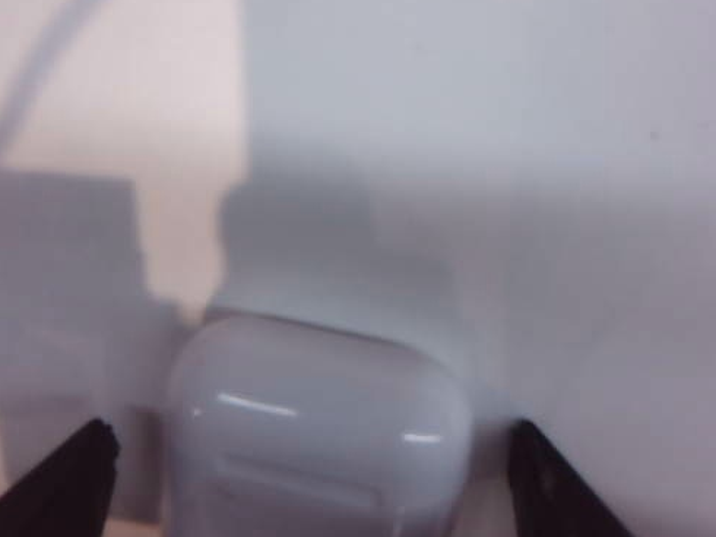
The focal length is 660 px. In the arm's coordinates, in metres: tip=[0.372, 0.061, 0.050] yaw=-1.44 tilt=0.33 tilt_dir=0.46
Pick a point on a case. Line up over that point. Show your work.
Case: pixel (319, 439)
Going straight down, the gripper lands at: (316, 447)
Error right in the picture ≈ 0.002 m
Error up in the picture ≈ 0.006 m
Picture right, in the arm's axes = (cos(yaw), sin(yaw)) = (cos(-1.44), sin(-1.44)) = (0.130, -0.991)
Picture up, in the arm's axes = (-sin(yaw), cos(yaw)) = (0.991, 0.130)
Move = error right × picture right + error up × picture up = 0.002 × (0.130, -0.991) + 0.006 × (0.991, 0.130) = (0.006, -0.001) m
New position = tip + move = (0.372, 0.061) + (0.006, -0.001) = (0.378, 0.060) m
Length of the move = √(0.006² + (-0.001)²) = 0.006 m
Lined up before moving (within 0.02 m)? 0.006 < 0.02, so yes
